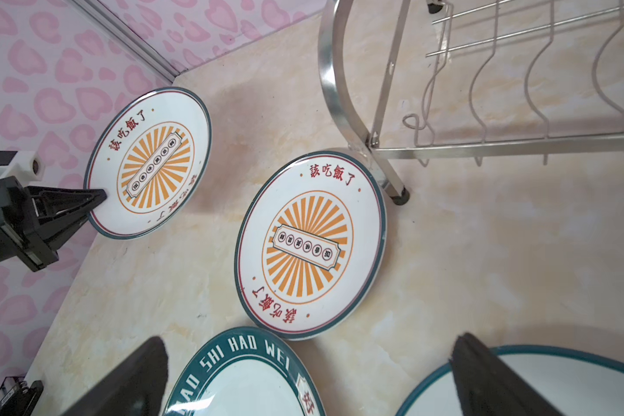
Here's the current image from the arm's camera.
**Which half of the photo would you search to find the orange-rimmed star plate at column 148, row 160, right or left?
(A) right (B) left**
B

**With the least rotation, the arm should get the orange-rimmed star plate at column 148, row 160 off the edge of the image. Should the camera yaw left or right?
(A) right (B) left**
A

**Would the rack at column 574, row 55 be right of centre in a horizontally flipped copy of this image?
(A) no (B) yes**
A

